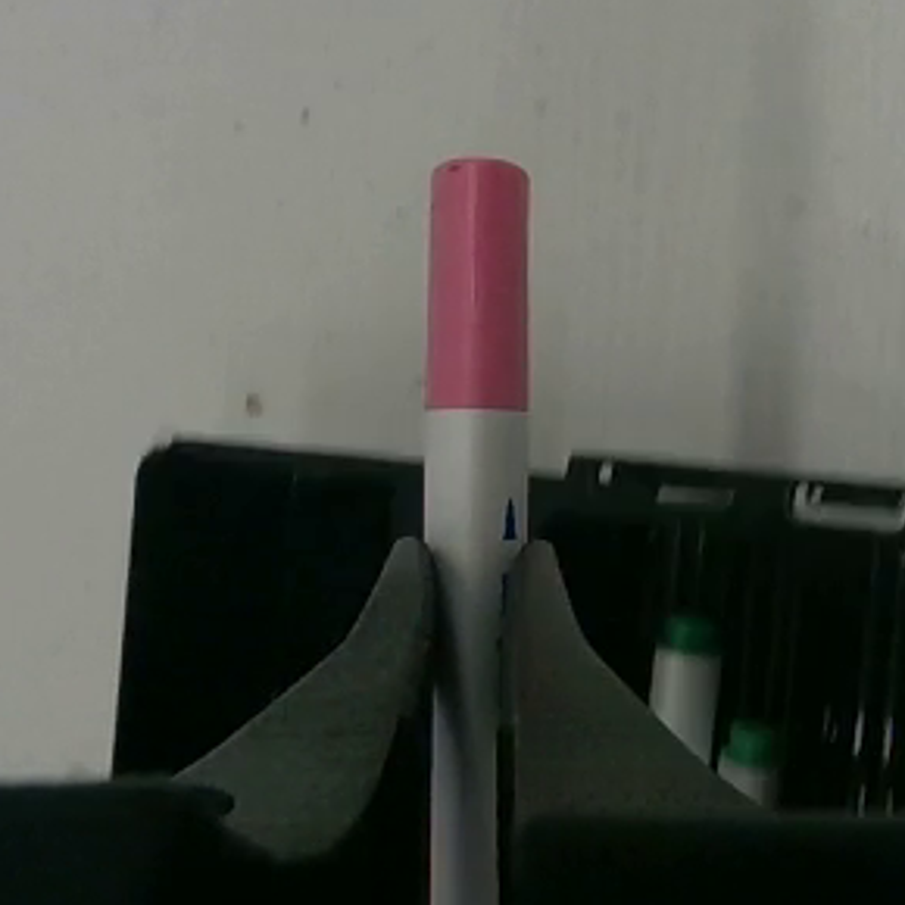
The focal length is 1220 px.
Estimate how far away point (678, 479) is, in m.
0.197
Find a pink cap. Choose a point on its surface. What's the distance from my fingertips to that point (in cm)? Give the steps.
Where the fingertips would meet: pixel (473, 628), depth: about 14.8 cm
Pink cap: pixel (475, 310), depth: about 14.1 cm
Ahead = object depth - fingertip depth = 14.1 - 14.8 = -0.7 cm
Right of the fingertips: about 0.1 cm
Down from the fingertips: about -3.8 cm
Straight-line distance = sqrt(ahead^2 + right^2 + down^2) = sqrt((-0.7)^2 + 0.1^2 + (-3.8)^2) = 3.9 cm
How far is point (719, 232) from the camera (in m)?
0.247
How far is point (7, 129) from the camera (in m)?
0.334
